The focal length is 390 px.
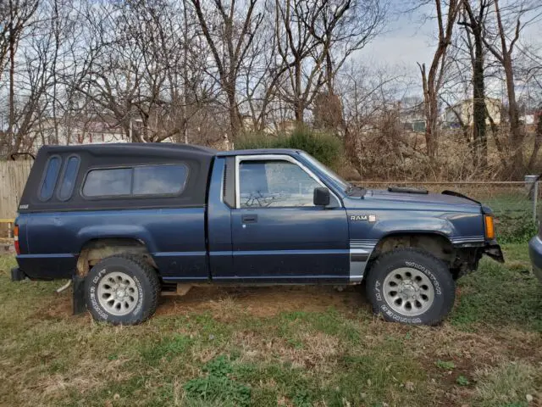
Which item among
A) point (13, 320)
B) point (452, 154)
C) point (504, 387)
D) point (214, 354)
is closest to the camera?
point (504, 387)

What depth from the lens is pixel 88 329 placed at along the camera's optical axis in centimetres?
409

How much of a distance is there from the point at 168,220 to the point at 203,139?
36.5 feet

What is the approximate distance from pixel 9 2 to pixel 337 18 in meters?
12.6

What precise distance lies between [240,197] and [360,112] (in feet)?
41.1

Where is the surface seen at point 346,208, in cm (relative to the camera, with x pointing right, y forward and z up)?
(78, 402, -5)

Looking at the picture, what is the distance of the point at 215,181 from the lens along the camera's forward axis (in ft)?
13.8

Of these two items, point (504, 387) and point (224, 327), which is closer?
point (504, 387)

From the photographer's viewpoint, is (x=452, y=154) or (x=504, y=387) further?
(x=452, y=154)

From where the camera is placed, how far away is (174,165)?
4273mm

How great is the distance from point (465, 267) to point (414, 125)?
12098mm

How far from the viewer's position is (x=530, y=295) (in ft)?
15.3

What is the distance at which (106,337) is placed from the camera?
3.90m

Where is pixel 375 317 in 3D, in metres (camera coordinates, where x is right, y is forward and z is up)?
(1.11, 4.11, -1.21)

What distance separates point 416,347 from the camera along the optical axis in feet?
11.6

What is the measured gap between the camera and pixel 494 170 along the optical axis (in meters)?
13.0

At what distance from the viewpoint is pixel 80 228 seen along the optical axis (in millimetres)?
4176

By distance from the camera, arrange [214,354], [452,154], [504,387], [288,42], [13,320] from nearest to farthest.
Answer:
1. [504,387]
2. [214,354]
3. [13,320]
4. [452,154]
5. [288,42]

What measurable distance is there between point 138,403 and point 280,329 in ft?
5.04

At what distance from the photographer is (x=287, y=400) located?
112 inches

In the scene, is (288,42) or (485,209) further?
(288,42)

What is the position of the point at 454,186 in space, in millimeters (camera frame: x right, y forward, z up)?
(4037, 8547, 382)

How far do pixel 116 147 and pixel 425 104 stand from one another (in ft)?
45.6
